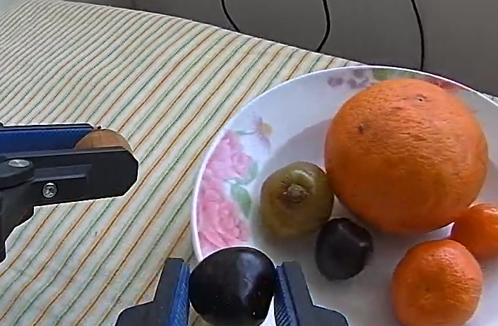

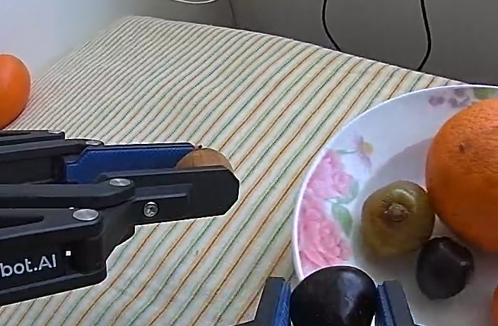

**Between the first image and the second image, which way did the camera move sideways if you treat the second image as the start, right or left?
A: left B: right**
B: right

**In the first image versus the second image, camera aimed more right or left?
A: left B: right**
B: right

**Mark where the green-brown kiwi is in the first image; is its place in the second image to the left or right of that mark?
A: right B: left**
A: right

